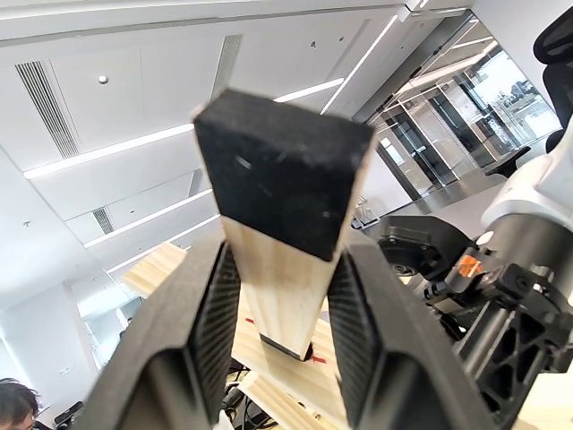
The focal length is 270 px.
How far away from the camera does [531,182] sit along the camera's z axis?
0.195 m

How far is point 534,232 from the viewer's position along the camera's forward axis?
17.4 centimetres

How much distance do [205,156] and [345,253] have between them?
0.042 meters

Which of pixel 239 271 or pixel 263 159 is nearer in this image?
pixel 263 159

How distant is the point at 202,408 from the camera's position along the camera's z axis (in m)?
0.062

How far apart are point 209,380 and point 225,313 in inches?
0.61

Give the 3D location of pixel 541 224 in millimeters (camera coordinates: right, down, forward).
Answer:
(167, 2, 176)

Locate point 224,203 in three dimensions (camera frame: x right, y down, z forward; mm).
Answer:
(-14, -4, 64)

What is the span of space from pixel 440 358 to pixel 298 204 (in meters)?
0.039

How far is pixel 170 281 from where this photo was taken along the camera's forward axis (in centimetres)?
6.5

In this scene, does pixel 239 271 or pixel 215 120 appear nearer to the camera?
pixel 215 120

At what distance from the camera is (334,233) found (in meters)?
0.058

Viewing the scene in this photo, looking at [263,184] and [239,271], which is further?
[239,271]

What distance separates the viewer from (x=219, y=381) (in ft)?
0.225

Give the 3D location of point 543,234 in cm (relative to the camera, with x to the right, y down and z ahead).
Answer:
(16.3, 0.8, 17.1)

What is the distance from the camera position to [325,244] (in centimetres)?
6.1

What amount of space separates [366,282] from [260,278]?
0.033 metres

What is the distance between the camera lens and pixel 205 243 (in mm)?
76

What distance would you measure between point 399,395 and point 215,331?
42mm

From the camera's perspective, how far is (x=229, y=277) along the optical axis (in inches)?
2.98
